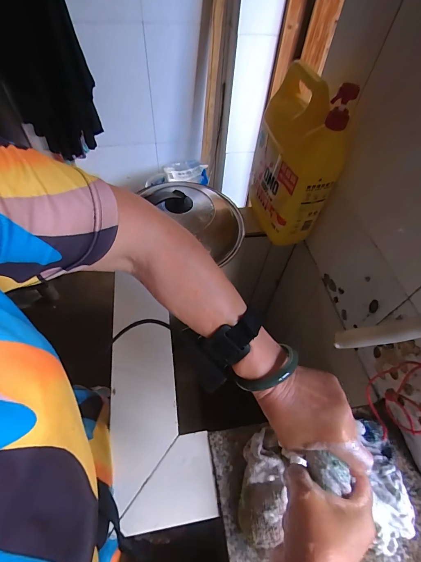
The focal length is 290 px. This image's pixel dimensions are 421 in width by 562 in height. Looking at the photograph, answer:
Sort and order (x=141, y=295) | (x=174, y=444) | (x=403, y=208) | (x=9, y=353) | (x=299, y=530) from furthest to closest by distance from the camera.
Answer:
(x=403, y=208), (x=141, y=295), (x=174, y=444), (x=299, y=530), (x=9, y=353)

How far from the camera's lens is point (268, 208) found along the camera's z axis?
2.149ft

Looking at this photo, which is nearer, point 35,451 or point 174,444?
point 35,451

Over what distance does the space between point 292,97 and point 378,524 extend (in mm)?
676

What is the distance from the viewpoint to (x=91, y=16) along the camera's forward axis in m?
0.92

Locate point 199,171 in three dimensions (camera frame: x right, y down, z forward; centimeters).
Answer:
(-5.2, -50.5, 135.2)

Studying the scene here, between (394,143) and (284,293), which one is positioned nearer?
(394,143)

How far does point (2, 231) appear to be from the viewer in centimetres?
17.0

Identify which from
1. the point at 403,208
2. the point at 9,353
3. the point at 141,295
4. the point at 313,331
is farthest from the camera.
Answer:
the point at 313,331

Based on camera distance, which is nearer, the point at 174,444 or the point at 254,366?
the point at 254,366

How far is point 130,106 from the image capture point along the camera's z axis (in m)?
1.25

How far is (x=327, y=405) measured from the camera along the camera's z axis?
26.9 cm

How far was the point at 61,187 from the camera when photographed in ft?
0.64

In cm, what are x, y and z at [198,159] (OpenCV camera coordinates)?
(-5.7, -59.3, 142.6)

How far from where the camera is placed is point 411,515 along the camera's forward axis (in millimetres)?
375

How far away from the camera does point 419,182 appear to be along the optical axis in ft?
2.23

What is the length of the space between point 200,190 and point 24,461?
0.65 m

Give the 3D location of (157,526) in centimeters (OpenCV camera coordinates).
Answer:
(-7.2, 32.9, 39.3)

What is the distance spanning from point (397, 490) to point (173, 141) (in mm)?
1487

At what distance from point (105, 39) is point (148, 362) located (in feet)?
3.60

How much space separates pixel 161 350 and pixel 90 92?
0.96 metres

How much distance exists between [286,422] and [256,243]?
2.000 feet

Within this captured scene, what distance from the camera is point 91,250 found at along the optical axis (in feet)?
0.73
